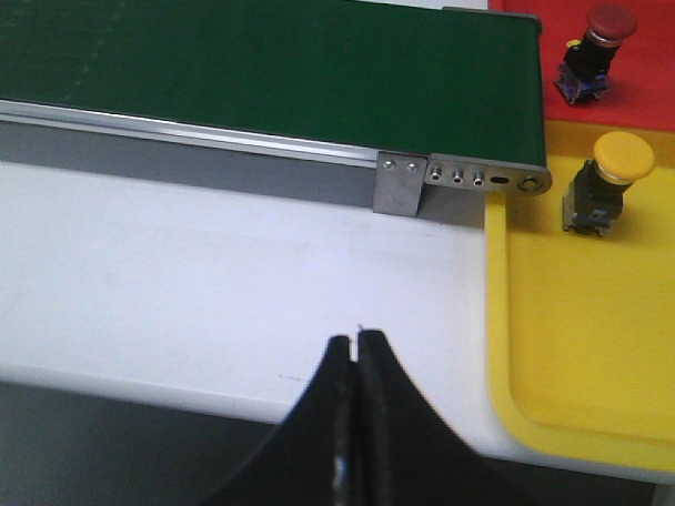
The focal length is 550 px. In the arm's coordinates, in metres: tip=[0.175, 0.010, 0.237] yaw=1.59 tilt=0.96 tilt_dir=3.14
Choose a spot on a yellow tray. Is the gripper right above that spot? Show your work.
Yellow tray: at (597, 322)
Going straight down, the gripper lands: below the picture
Error right in the picture ≈ 0.163 m
Error up in the picture ≈ 0.113 m
Picture right, in the arm's axes = (cos(yaw), sin(yaw)) = (cos(1.59), sin(1.59)) = (-0.019, 1.000)
Picture up, in the arm's axes = (-sin(yaw), cos(yaw)) = (-1.000, -0.019)
Move = error right × picture right + error up × picture up = 0.163 × (-0.019, 1.000) + 0.113 × (-1.000, -0.019) = (-0.116, 0.161) m
Target = tip + move = (0.175, 0.010) + (-0.116, 0.161) = (0.059, 0.171) m
Distance to move = √((-0.116)² + 0.161²) = 0.198 m
Lined up (within 0.02 m)? 0.198 ≥ 0.02, so no
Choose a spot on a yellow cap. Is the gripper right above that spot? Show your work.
Yellow cap: at (625, 157)
Going straight down, the gripper lands: below the picture
Error right in the picture ≈ 0.172 m
Error up in the picture ≈ 0.191 m
Picture right, in the arm's axes = (cos(yaw), sin(yaw)) = (cos(1.59), sin(1.59)) = (-0.019, 1.000)
Picture up, in the arm's axes = (-sin(yaw), cos(yaw)) = (-1.000, -0.019)
Move = error right × picture right + error up × picture up = 0.172 × (-0.019, 1.000) + 0.191 × (-1.000, -0.019) = (-0.194, 0.168) m
Target = tip + move = (0.175, 0.010) + (-0.194, 0.168) = (-0.019, 0.178) m
Distance to move = √((-0.194)² + 0.168²) = 0.257 m
Lined up (within 0.02 m)? 0.257 ≥ 0.02, so no
